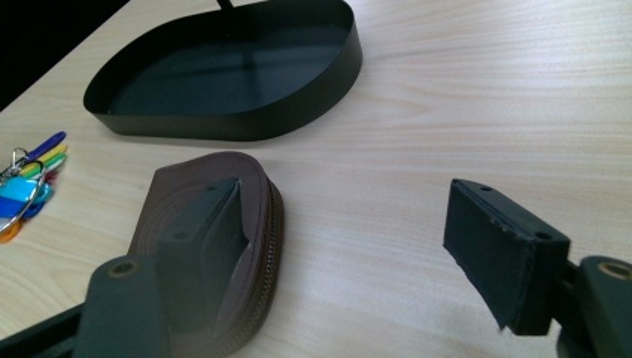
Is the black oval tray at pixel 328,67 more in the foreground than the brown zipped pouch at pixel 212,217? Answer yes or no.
no
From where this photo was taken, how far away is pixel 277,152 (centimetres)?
~23.0 centimetres
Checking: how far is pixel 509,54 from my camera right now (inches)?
~8.4 inches
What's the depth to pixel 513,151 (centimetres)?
~17.2 centimetres
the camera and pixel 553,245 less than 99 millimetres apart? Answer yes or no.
yes
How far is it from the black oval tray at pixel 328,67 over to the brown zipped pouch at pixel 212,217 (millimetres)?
~167 millimetres
